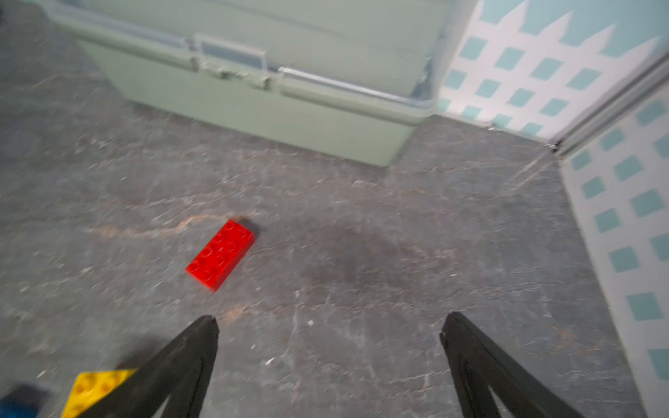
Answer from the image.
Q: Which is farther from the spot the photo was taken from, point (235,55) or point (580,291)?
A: Point (580,291) lies farther out.
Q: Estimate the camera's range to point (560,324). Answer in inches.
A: That's 10.7 in.
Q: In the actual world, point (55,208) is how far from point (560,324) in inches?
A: roughly 23.0 in
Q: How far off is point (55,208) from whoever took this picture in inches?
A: About 10.1 in from the camera.
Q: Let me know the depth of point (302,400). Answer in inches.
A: 8.1 in from the camera.
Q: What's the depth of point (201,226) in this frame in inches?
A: Depth: 10.6 in.
